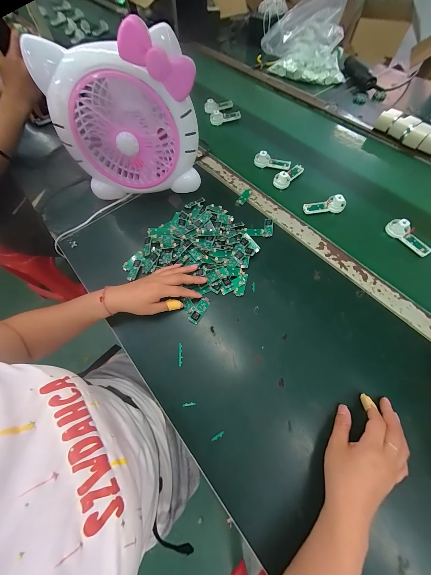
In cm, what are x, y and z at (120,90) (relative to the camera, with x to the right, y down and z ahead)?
(-17.1, -35.2, 37.0)

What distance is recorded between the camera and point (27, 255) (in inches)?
31.07

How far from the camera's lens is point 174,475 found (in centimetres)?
36.8

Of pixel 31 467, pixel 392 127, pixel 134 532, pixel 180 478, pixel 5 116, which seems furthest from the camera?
pixel 5 116

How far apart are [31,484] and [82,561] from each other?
0.208 feet

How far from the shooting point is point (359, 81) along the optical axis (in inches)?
26.16

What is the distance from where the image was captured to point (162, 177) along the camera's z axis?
18.46 inches

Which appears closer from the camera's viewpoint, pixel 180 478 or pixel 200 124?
pixel 180 478

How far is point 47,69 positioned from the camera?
13.16 inches

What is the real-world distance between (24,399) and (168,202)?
0.44 meters

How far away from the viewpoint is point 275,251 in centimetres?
42.7

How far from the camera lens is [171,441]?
1.293 ft

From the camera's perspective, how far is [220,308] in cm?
38.4

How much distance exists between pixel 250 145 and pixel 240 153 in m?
0.04

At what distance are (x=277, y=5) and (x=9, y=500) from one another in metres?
1.32

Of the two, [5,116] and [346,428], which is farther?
[5,116]

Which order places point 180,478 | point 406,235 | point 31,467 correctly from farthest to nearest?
point 406,235, point 180,478, point 31,467

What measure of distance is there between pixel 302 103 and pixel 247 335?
0.81 m

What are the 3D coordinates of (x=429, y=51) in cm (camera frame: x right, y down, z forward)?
(152.7, -168.0, 147.3)

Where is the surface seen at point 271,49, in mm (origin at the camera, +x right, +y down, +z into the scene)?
(210, -890, 772)

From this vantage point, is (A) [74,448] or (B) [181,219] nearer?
(A) [74,448]

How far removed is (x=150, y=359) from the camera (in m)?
0.35
